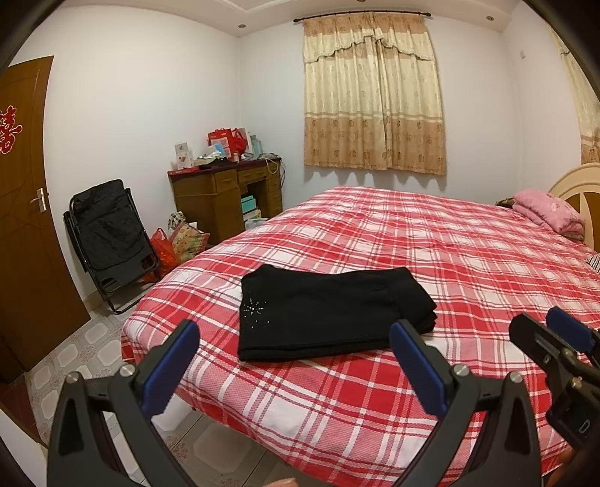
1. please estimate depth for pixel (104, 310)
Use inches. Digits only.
45.3
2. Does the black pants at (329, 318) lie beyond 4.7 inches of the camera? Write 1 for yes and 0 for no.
1
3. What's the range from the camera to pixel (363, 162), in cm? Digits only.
193.3
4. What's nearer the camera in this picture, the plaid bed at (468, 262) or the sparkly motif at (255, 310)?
sparkly motif
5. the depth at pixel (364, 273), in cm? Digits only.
35.2
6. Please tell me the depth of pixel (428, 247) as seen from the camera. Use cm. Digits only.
50.3
